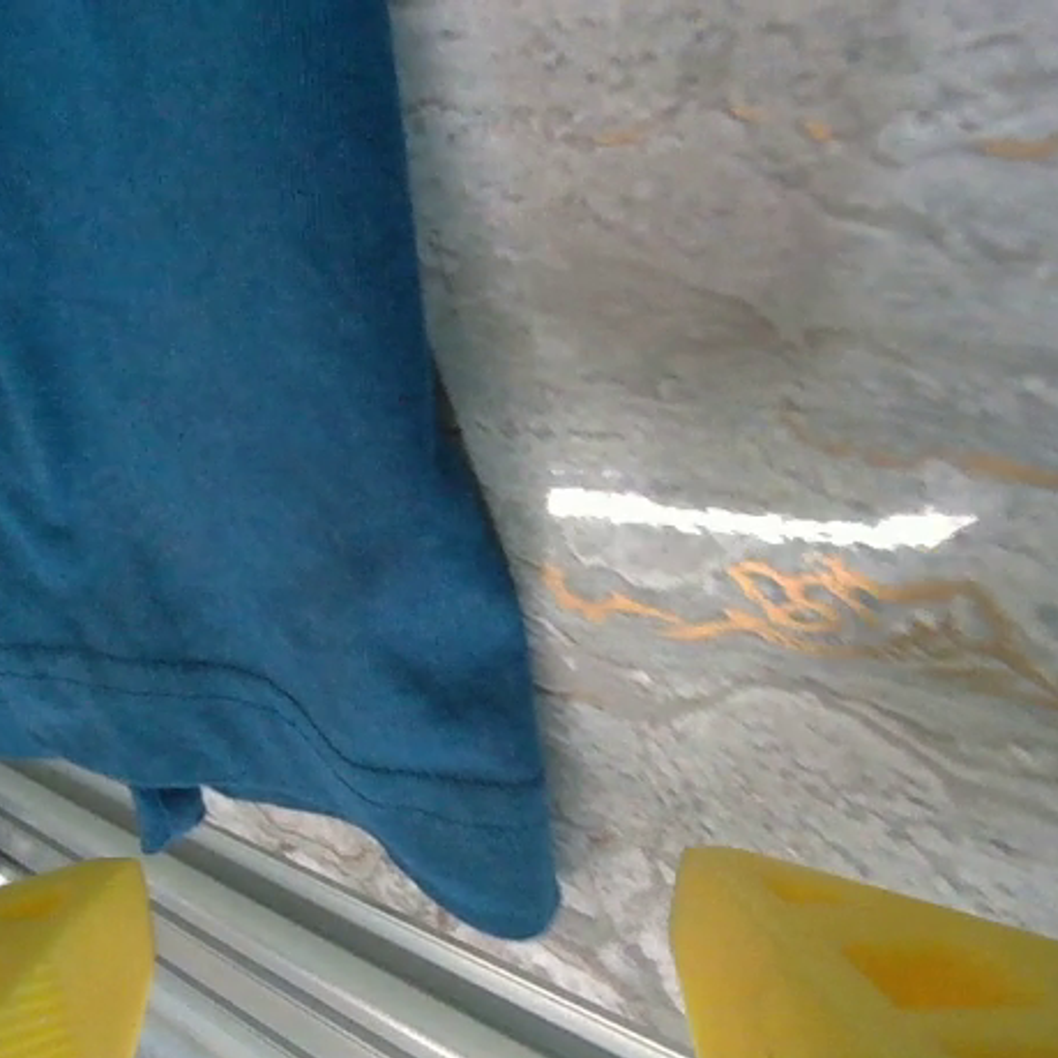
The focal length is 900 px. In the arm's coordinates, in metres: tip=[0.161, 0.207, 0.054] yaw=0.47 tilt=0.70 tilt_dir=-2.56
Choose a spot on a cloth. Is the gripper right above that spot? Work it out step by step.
Cloth: pixel (88, 247)
Spot straight below the gripper: (610, 694)
Gap right in the picture ≈ -0.089 m
Gap up in the picture ≈ 0.051 m
Picture right, in the arm's axes = (cos(yaw), sin(yaw)) = (cos(0.47), sin(0.47)) = (0.892, 0.453)
Picture up, in the arm's axes = (-sin(yaw), cos(yaw)) = (-0.453, 0.892)
Move = gap right * picture right + gap up * picture up = -0.089 * (0.892, 0.453) + 0.051 * (-0.453, 0.892) = (-0.102, 0.005) m
New position = tip + move = (0.161, 0.207) + (-0.102, 0.005) = (0.059, 0.212) m
Length of the move = sqrt((-0.102)^2 + 0.005^2) = 0.102 m
Lined up (within 0.02 m)? 0.102 >= 0.02, so no
